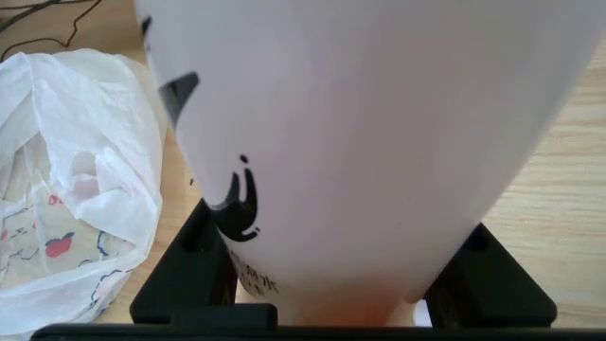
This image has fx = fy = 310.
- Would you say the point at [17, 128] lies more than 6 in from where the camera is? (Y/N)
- Y
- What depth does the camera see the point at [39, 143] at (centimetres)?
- Approximately 38.8 cm.
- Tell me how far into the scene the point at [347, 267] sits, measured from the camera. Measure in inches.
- 2.6 in or so.
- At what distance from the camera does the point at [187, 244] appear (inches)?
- Around 3.3 in.
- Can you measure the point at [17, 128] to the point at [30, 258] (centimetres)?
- Best guess: 16.3 cm.
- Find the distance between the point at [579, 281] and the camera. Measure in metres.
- Roughly 0.185 m.
